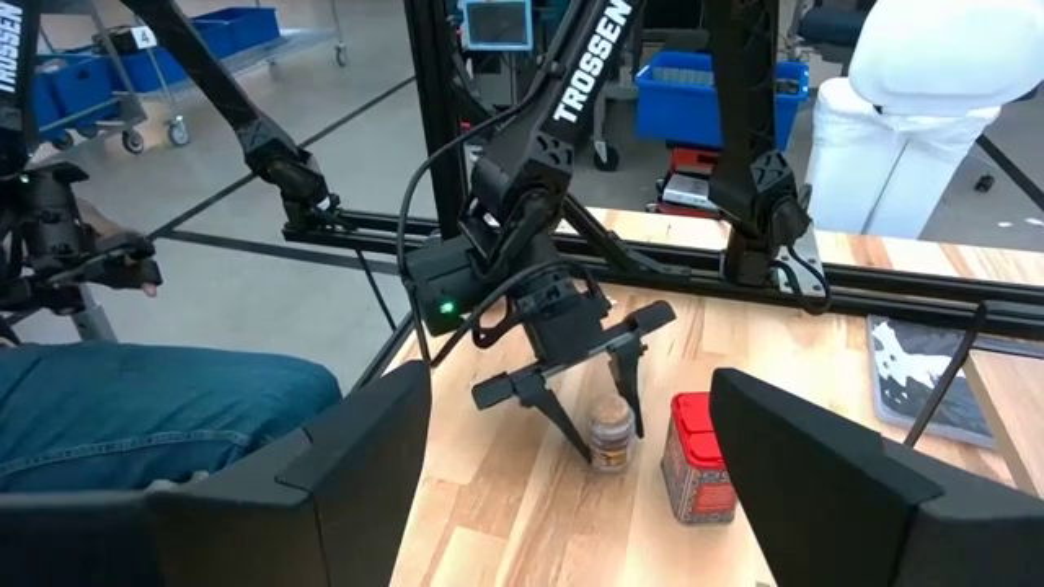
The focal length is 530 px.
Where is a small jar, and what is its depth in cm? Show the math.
Location: (610, 421)
Endpoints: (612, 395), (612, 472)
Span in pixels = 472 - 395 = 77 px
True span: about 6.4 cm
Depth = focal length * true span / span in pixels = 530 * 6.4 / 77 = 44.1 cm
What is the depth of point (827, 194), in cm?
171.5
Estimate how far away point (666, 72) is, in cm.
199.4
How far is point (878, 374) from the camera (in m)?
0.505
